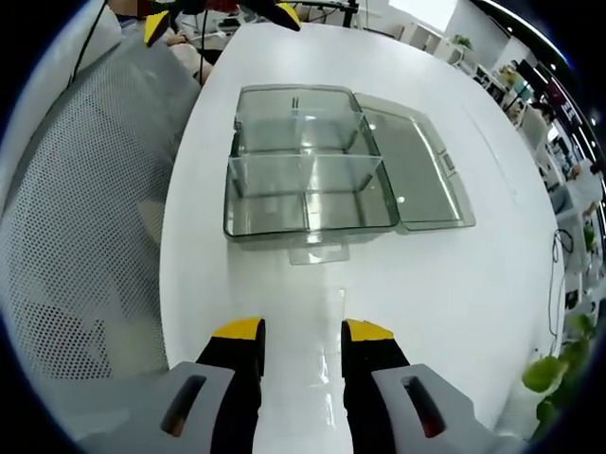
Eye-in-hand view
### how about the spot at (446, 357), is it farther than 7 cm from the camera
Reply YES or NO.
YES

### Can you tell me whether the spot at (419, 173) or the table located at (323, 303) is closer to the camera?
The table located at (323, 303)

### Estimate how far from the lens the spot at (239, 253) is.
16 cm

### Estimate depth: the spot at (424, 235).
18 cm

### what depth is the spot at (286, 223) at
17 cm

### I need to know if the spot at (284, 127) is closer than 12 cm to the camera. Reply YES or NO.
NO

